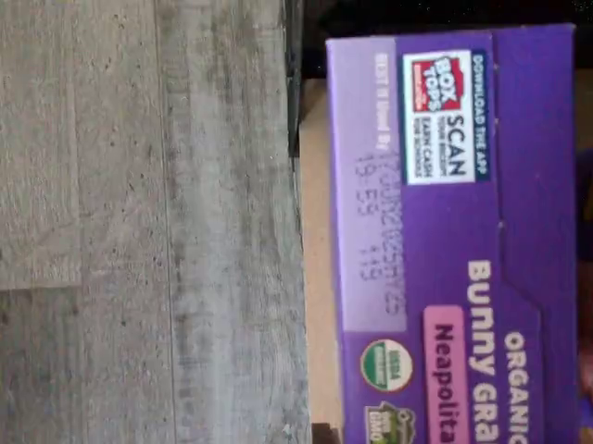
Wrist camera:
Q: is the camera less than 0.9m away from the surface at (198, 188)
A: yes
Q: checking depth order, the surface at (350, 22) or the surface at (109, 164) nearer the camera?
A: the surface at (350, 22)
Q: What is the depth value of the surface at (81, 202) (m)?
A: ~0.373m
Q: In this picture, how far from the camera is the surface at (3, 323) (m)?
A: ~0.369m
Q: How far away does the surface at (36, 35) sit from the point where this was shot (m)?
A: ~0.374m
